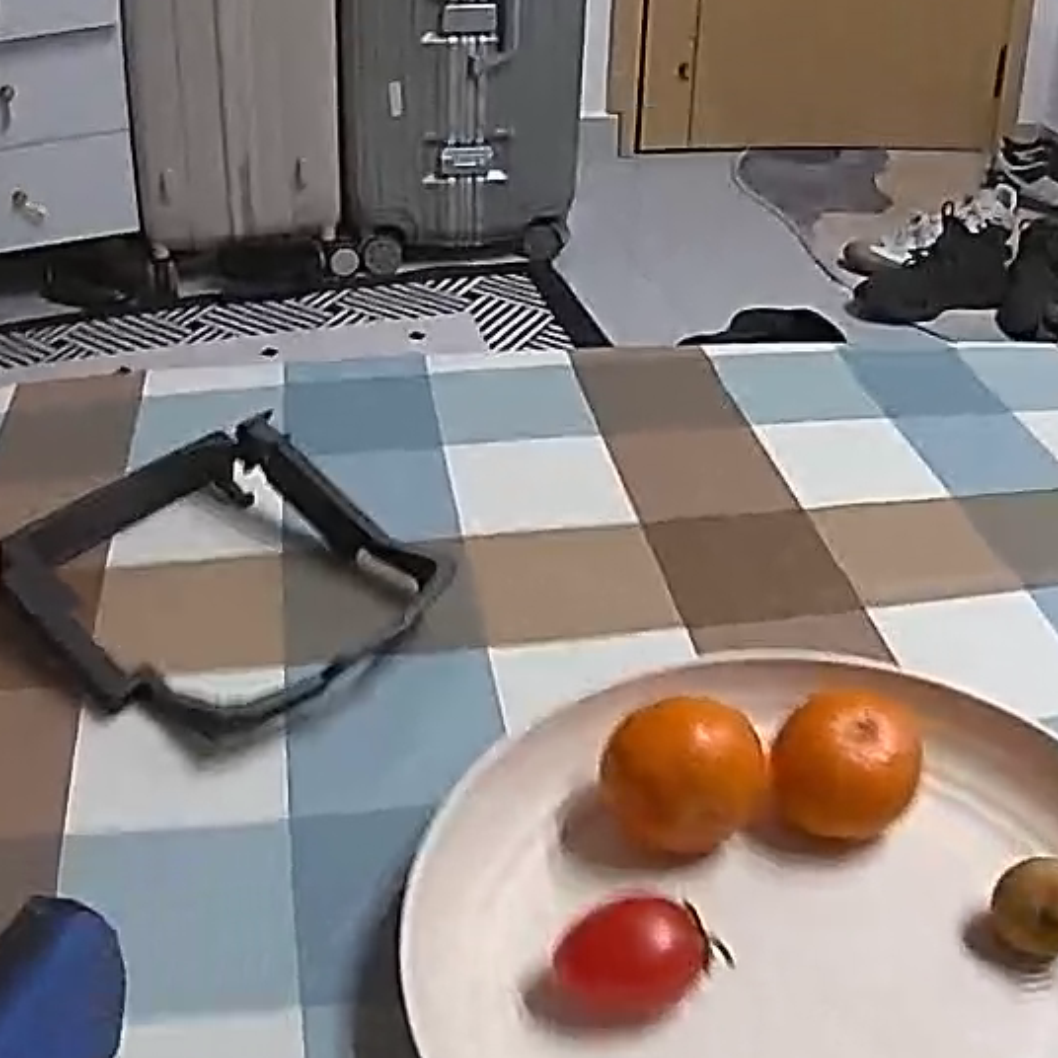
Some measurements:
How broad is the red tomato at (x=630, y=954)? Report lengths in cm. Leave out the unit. 3.8
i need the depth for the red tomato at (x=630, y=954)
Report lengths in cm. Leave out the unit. 29.7
